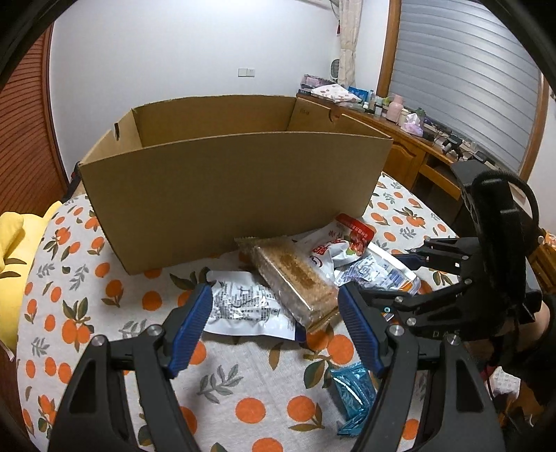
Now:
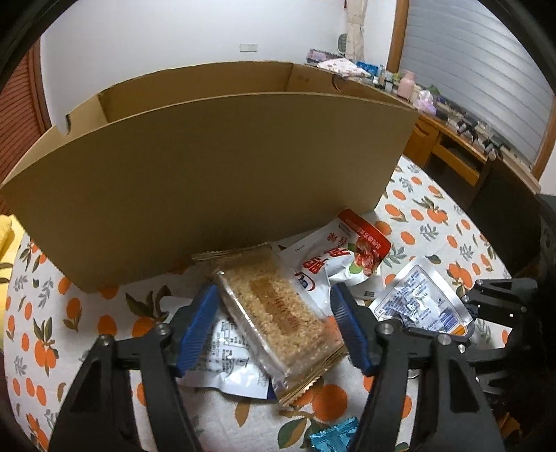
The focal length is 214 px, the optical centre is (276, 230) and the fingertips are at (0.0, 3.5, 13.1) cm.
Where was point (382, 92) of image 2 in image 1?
[371, 118]
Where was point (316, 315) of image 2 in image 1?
[325, 282]
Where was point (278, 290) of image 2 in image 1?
[297, 263]
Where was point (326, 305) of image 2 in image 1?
[332, 275]
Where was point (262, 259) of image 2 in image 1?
[284, 243]
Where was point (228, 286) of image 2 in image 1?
[265, 256]
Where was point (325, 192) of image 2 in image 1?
[326, 199]
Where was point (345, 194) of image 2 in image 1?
[340, 202]
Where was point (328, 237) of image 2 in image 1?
[329, 234]
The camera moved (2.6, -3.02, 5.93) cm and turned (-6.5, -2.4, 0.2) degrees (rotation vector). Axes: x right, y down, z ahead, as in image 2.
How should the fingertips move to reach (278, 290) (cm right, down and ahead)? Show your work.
Match in image 1: (297, 263)
Lens distortion: small
Corrected for the turn = (297, 263) rotated by (6.5, 2.4, -0.2) degrees = (306, 238)
Parallax in y = 238 - 290 = -52 px
Pixels from centre = 238 - 230 = 8 px
Depth = (focal length · move down - pixels from centre · move ahead) / parallax = (214 · (-3.02) - 8 · 5.93) / (-52) = (-646.28 - 47.44) / (-52) = -693.72 / (-52) = 13.3 cm
Right of the camera ≈ 0.1 cm
Down from the camera ≈ 3.9 cm
Offset = (right, down, depth) - fingertips = (0.1, 3.9, 13.3) - (0.0, 3.5, 13.1) = (0.1, 0.4, 0.2) cm
Between the fingers? yes
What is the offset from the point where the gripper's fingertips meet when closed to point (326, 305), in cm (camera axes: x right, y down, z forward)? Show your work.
Match in image 1: (332, 275)
Lens distortion: small
Corrected for the turn = (332, 275) rotated by (6.5, 2.4, -0.2) degrees = (341, 250)
Parallax in y = 250 - 305 = -55 px
Pixels from centre = 250 - 230 = 20 px
Depth = (focal length · move down - pixels from centre · move ahead) / parallax = (214 · (-3.02) - 20 · 5.93) / (-55) = (-646.28 - 118.6) / (-55) = -764.88 / (-55) = 13.9 cm
Right of the camera ≈ 3.5 cm
Down from the camera ≈ 5.2 cm
Offset = (right, down, depth) - fingertips = (3.5, 5.2, 13.9) - (0.0, 3.5, 13.1) = (3.5, 1.7, 0.8) cm
Between the fingers? no
